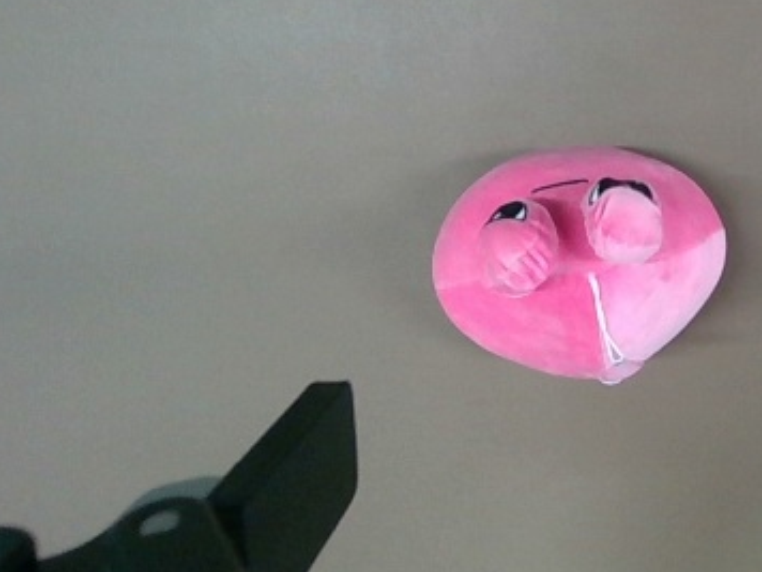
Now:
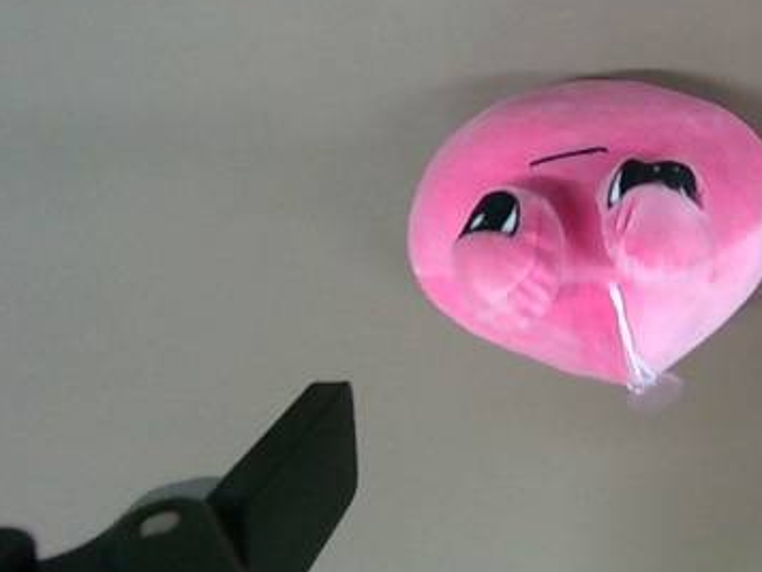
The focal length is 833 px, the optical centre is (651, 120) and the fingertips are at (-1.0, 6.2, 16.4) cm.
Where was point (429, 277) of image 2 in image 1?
[448, 289]
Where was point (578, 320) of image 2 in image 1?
[564, 306]
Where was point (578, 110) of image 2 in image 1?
[567, 158]
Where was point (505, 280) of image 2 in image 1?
[518, 247]
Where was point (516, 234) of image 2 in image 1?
[525, 220]
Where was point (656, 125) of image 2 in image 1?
[624, 166]
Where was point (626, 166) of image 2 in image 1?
[602, 181]
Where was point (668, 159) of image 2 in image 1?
[633, 179]
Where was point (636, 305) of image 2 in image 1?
[609, 291]
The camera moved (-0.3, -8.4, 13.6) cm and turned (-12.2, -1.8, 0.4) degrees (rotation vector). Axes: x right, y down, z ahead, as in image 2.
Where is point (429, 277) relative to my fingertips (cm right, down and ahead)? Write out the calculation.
In image 1: (448, 289)
Lens distortion: small
Without the rotation = (448, 289) rotated by (12.2, 1.8, -0.4) degrees = (480, 110)
Disparity in y = 110 - 277 = -167 px
Pixels from centre = 110 - 120 = -10 px
Depth = (focal length * move down - pixels from centre * move ahead) / disparity = (833 * (-8.4) - (-10) * 13.6) / (-167) = (-6997.2 - (-136)) / (-167) = -6861.2 / (-167) = 41.1 cm
Right of the camera = (x - centre x) * depth / focal length = (429 - 651) * 41.1 / 833 = -11.0 cm
Down from the camera = (y - centre y) * depth / focal length = (277 - 120) * 41.1 / 833 = 7.7 cm
From the fingertips = (right, down, depth) - fingertips = (-11.0, 7.7, 41.1) - (-1.0, 6.2, 16.4) = (-10.0, 1.5, 24.7) cm
Is that point where the fingertips would close? no
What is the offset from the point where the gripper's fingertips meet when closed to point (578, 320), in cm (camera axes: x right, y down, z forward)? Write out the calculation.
In image 1: (564, 306)
Lens distortion: small
Without the rotation = (564, 306) rotated by (12.2, 1.8, -0.4) degrees = (593, 126)
Disparity in y = 126 - 320 = -194 px
Pixels from centre = 126 - 120 = 6 px
Depth = (focal length * move down - pixels from centre * move ahead) / disparity = (833 * (-8.4) - 6 * 13.6) / (-194) = (-6997.2 - 81.6) / (-194) = -7078.8 / (-194) = 36.5 cm
Right of the camera = (x - centre x) * depth / focal length = (578 - 651) * 36.5 / 833 = -3.2 cm
Down from the camera = (y - centre y) * depth / focal length = (320 - 120) * 36.5 / 833 = 8.8 cm
From the fingertips = (right, down, depth) - fingertips = (-3.2, 8.8, 36.5) - (-1.0, 6.2, 16.4) = (-2.2, 2.6, 20.1) cm
Is that point where the fingertips would close? no
